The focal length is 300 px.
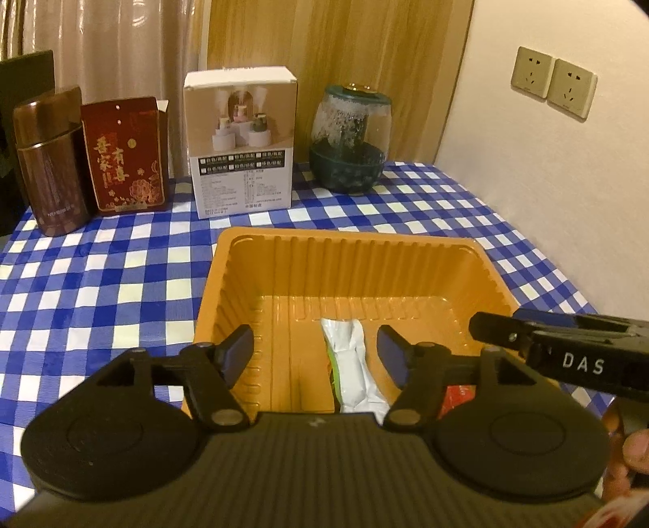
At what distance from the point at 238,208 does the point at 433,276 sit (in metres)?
0.27

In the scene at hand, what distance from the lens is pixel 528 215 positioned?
45.4 centimetres

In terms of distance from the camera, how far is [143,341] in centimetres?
23.6

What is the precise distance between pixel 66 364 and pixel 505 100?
0.75 m

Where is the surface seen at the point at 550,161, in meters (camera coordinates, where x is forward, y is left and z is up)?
(0.386, -0.402, 0.164)

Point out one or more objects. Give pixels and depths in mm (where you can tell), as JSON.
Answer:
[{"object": "red gift box", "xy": [124, 156], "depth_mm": 318}, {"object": "brown tin", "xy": [49, 163]}, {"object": "red packet", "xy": [458, 396]}, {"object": "orange ribbed tray", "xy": [349, 260], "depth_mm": 293}, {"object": "white carton", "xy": [241, 146], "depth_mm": 344}]

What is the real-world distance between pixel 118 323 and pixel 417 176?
575 millimetres

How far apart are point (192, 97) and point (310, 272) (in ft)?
0.77

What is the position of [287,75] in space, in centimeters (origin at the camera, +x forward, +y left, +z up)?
(32.4, 3.5, 22.2)

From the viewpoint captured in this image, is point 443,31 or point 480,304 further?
point 443,31

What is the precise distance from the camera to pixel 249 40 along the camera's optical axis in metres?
0.36

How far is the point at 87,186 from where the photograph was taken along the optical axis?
330 mm

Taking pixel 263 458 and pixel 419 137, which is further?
pixel 419 137

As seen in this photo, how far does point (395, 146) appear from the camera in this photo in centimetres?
59.8

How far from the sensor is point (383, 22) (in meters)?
0.41

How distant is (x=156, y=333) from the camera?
0.25 metres

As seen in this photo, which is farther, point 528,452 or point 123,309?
point 123,309

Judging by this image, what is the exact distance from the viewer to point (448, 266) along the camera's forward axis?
30.7 centimetres
